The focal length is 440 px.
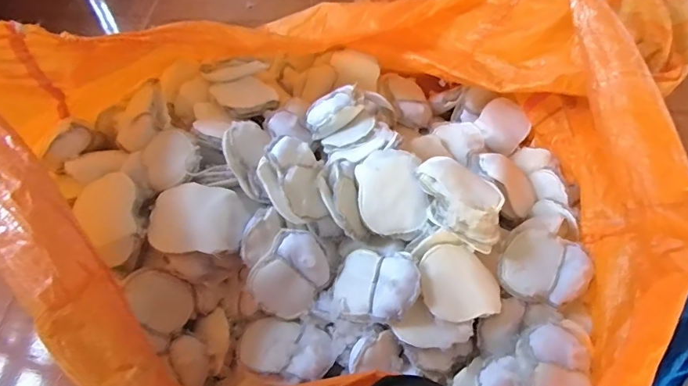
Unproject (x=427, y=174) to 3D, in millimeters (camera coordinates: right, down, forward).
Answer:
(159, -33, 836)

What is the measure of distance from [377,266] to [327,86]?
24.61 inches

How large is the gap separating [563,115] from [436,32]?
387 millimetres

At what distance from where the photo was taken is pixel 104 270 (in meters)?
0.669

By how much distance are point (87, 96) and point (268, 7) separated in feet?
3.279

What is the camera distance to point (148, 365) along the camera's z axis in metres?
0.658

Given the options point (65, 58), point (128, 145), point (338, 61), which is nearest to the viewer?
point (65, 58)

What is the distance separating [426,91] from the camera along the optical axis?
138.5 cm

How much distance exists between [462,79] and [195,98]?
665 millimetres

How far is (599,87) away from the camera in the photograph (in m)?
0.831

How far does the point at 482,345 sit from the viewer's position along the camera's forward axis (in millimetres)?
826

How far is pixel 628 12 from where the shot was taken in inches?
61.12

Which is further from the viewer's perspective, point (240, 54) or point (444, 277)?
point (240, 54)

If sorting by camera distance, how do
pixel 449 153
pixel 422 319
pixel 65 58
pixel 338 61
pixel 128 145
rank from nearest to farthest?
pixel 422 319 → pixel 65 58 → pixel 128 145 → pixel 449 153 → pixel 338 61

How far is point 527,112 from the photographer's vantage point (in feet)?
4.015

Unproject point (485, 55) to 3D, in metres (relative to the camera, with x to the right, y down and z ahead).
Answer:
(0.361, -0.345, 1.141)

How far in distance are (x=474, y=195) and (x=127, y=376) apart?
64.6 cm

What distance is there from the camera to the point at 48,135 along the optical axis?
97.5 cm

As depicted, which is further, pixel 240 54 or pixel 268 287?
pixel 240 54

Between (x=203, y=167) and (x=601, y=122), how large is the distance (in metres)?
0.777

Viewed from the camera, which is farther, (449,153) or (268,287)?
(449,153)

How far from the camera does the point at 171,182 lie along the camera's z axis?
885mm

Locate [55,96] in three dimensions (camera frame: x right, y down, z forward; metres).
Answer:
(-0.580, -0.191, 0.938)
